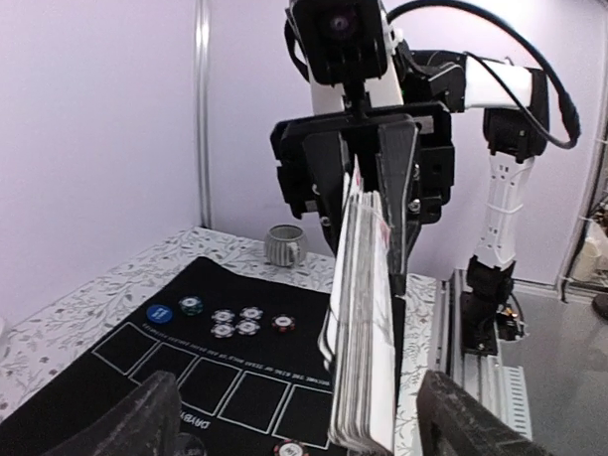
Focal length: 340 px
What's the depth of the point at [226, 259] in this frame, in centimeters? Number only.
79.9

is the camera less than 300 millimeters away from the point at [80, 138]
no

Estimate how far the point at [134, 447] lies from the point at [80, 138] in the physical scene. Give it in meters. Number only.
0.703

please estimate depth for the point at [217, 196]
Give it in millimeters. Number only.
1000

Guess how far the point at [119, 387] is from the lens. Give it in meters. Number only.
0.403

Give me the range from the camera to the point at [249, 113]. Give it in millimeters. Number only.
860

